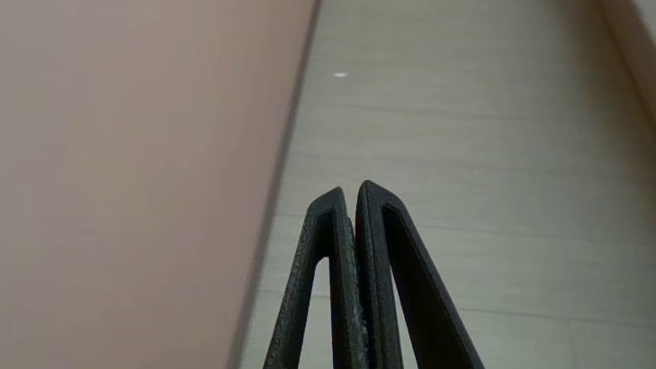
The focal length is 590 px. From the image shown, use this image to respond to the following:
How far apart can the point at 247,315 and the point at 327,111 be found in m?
0.612

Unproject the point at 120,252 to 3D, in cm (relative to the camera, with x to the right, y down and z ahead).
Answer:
(-17.2, 5.6, 47.7)

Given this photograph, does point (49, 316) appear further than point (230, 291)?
No

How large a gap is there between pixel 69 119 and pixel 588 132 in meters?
1.261

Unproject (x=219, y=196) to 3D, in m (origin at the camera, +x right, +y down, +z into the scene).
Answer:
(-0.148, 0.017, 0.792)

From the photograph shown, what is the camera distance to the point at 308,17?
5.248ft

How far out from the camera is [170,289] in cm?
61.4

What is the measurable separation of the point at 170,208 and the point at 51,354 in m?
0.243

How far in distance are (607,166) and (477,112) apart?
1.029ft

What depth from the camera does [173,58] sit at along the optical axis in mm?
579

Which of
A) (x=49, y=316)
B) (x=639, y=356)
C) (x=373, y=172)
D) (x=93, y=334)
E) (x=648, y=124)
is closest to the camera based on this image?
(x=49, y=316)

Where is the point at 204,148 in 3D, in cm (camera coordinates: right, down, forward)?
(-14.9, -4.3, 70.6)

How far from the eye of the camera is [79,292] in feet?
1.343

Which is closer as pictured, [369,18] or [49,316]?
[49,316]

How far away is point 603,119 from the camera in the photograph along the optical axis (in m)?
1.424

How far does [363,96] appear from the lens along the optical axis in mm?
1493

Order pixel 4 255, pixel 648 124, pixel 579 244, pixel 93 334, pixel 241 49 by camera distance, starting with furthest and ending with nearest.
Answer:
pixel 648 124
pixel 579 244
pixel 241 49
pixel 93 334
pixel 4 255

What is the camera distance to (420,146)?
1.362 metres

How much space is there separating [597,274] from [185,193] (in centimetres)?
81.0

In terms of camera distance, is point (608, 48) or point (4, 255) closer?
point (4, 255)

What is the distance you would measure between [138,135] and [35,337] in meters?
0.206

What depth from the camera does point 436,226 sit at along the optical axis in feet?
3.889

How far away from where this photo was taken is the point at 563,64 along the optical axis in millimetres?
1584
